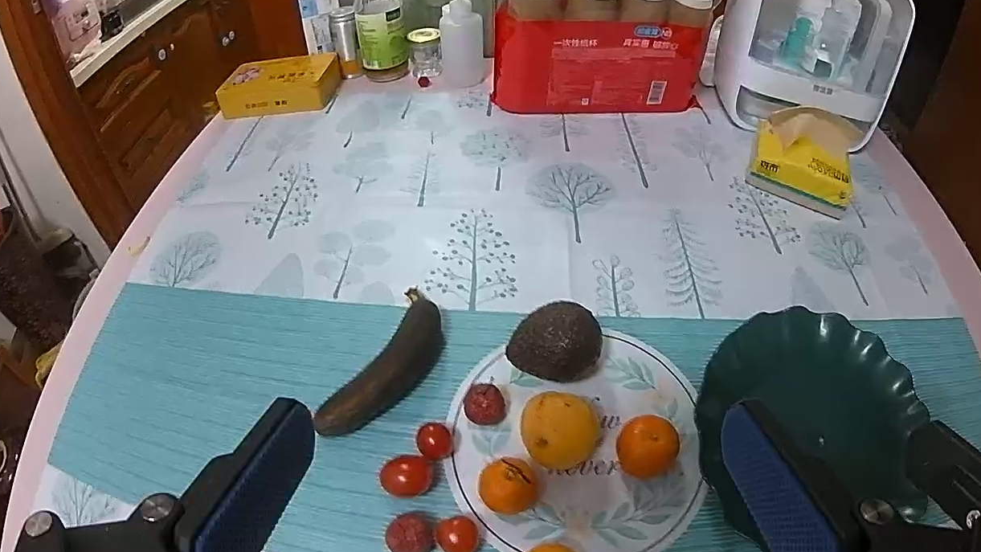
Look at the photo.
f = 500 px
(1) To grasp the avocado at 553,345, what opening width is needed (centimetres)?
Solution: approx. 6.3 cm
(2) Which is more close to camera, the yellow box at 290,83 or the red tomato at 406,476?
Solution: the red tomato
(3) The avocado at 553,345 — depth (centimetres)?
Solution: approx. 34.2 cm
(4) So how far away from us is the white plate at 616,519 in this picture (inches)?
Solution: approx. 11.9 in
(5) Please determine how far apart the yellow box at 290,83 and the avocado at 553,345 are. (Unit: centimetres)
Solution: approx. 54.1 cm
